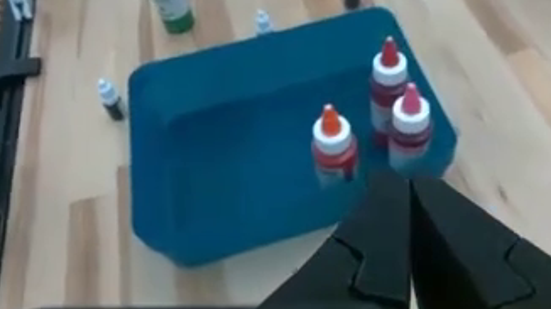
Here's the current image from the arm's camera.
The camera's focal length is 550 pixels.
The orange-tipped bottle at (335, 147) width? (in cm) Approximately 3.3 cm.
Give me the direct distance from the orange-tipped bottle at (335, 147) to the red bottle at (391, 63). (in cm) ~8.5 cm
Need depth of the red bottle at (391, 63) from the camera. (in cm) It's 43.8 cm away.
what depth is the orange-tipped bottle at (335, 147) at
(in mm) Somewhere near 401 mm.
